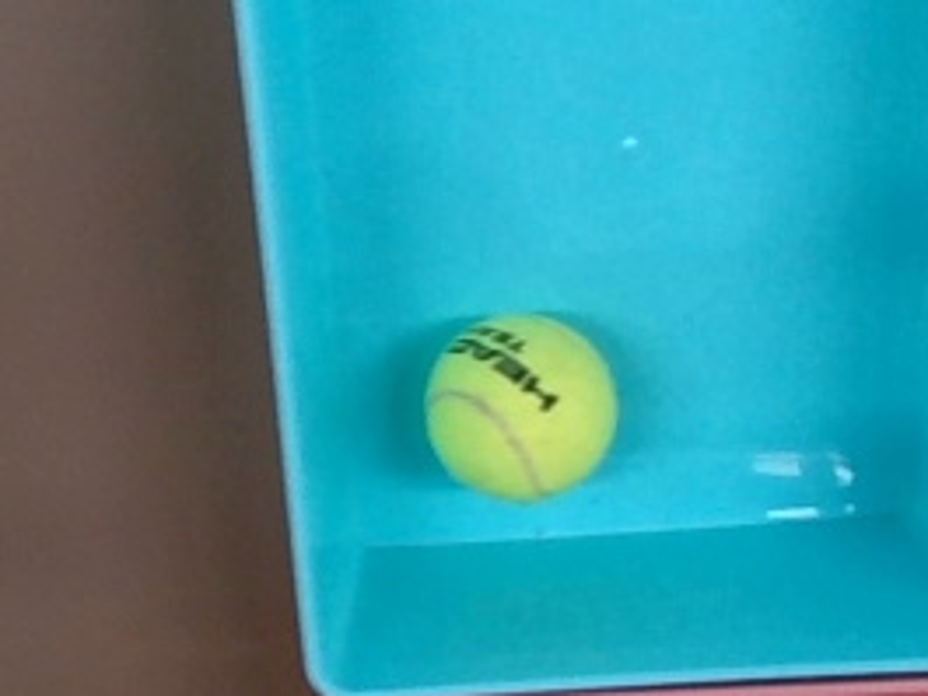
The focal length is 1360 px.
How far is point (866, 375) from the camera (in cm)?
50.7
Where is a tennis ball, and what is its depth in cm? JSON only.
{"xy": [523, 403], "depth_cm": 45.0}
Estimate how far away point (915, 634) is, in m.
0.451
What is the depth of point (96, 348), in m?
0.519
